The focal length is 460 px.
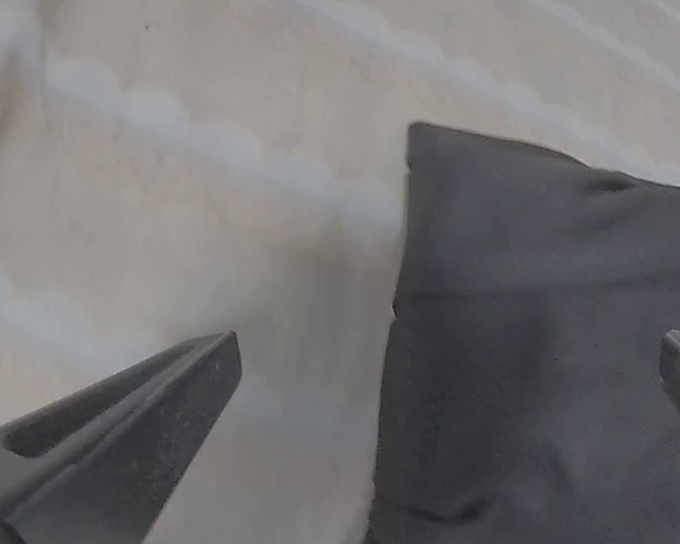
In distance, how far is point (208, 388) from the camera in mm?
102

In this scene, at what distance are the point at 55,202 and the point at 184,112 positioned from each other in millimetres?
54

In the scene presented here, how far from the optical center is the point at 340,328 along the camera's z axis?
0.17 metres

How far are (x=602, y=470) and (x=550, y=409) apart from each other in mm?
36

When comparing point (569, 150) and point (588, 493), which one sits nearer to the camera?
point (588, 493)

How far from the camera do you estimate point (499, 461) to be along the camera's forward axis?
15.1 centimetres

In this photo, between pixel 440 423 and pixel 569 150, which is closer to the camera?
pixel 440 423

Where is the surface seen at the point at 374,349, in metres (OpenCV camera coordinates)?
(0.012, 0.028, 0.168)

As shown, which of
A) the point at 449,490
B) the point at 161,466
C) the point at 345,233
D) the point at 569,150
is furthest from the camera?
the point at 569,150

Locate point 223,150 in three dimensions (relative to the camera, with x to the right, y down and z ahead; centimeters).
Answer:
(-4.3, -4.1, 16.2)

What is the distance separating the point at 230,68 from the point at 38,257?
0.312 feet

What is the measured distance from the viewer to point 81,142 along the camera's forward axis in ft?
0.49

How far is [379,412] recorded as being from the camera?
0.16m

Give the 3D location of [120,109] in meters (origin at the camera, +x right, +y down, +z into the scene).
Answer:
(-0.081, -0.053, 0.154)

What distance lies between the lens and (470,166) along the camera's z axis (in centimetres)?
16.6

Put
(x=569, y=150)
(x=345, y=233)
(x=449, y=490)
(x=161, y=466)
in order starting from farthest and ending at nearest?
(x=569, y=150)
(x=345, y=233)
(x=449, y=490)
(x=161, y=466)

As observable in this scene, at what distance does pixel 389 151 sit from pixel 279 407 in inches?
4.03

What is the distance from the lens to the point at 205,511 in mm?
146

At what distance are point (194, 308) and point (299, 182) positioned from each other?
5.7 centimetres

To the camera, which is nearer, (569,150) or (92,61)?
(92,61)

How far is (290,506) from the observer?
15.3cm

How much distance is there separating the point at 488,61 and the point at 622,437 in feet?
0.58

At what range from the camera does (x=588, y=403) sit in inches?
6.23
